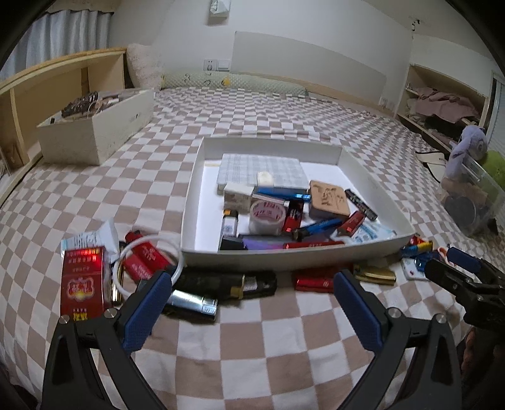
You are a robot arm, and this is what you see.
Query: Tell me if the tape roll @ 267,217 would slide into a 2 centimetres opening without touching the sides. True or false?
Result: false
Query: Need the farther of the white storage box @ 325,162 and the tape roll @ 267,217 from the camera.
Result: the white storage box
Query: The small red carton @ 90,278 is how far from the camera? No need to be exact. Spell it out.
Result: thirteen centimetres
